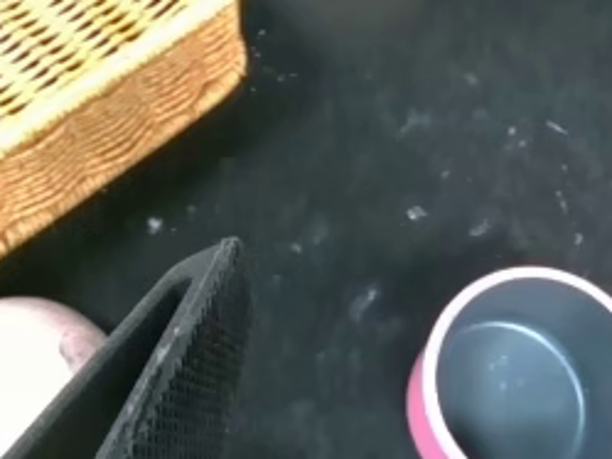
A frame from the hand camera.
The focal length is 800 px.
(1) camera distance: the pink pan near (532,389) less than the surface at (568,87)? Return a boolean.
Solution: true
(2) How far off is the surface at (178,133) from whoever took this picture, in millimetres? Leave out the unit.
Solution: 359
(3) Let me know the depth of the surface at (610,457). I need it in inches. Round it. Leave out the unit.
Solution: 11
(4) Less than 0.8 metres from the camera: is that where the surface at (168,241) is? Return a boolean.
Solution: true
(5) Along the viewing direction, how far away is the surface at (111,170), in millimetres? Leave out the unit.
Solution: 344
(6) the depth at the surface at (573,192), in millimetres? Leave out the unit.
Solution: 360
